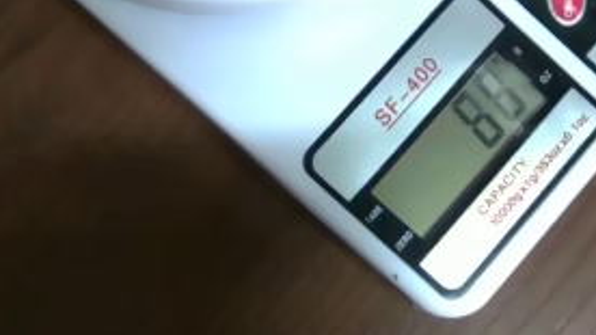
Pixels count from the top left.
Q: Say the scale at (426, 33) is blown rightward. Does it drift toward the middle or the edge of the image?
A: the edge
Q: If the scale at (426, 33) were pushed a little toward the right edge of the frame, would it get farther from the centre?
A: yes
